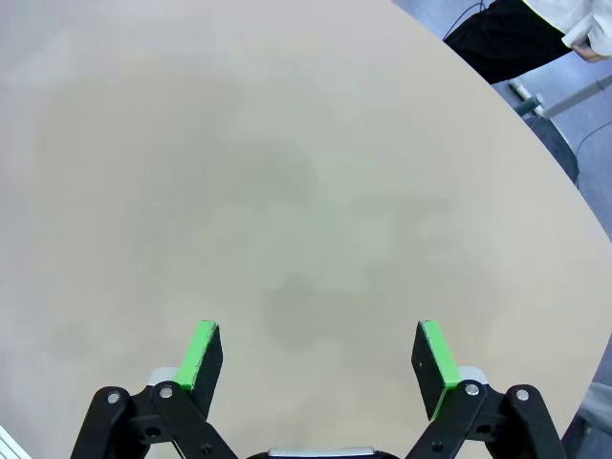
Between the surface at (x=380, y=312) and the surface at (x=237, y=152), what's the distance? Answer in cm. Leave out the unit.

17.0

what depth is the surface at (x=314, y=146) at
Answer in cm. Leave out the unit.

27.6

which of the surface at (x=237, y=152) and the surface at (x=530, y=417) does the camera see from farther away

surface at (x=237, y=152)

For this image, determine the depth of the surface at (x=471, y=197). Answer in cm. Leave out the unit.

30.0

